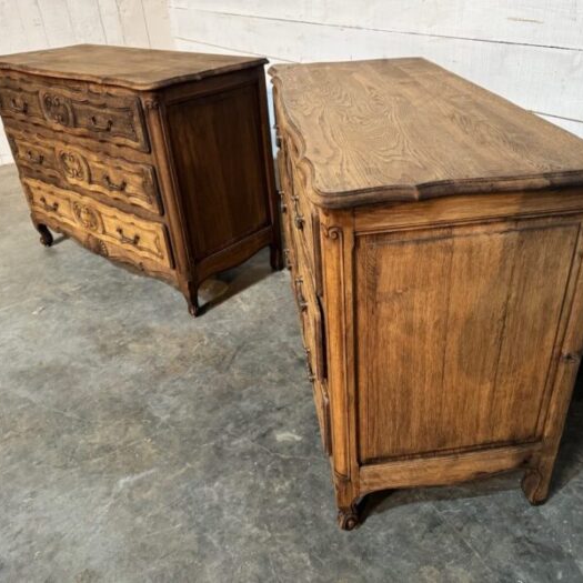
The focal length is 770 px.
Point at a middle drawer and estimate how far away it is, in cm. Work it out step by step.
Position in the image: (87, 170)
Edge pixels: (9, 142), (159, 194)
Apparent span = sqrt((159 - 9)**2 + (194 - 142)**2) = 159 px
Physical span ~ 63.6 cm
Distance from the camera = focal length * physical span / apparent span = 770 * 63.6 / 159 = 308.0 cm
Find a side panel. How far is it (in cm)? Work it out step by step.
Position in the image: (460, 332)
Edge pixels: (367, 463), (540, 217)
Apparent span = sqrt((540 - 367)**2 + (463 - 217)**2) = 301 px
Physical span ~ 73.1 cm
Distance from the camera = focal length * physical span / apparent span = 770 * 73.1 / 301 = 187.0 cm
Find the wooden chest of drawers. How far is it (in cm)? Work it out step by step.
Position in the image: (438, 272)
Edge pixels: (404, 59), (468, 479)
Apparent span = sqrt((468 - 404)**2 + (479 - 59)**2) = 425 px
Physical span ~ 103.4 cm
Distance from the camera = focal length * physical span / apparent span = 770 * 103.4 / 425 = 187.3 cm
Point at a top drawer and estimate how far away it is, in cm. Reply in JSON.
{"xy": [72, 109], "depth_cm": 293.0}
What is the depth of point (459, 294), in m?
1.81
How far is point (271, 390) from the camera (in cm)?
269.3
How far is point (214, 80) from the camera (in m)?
2.87
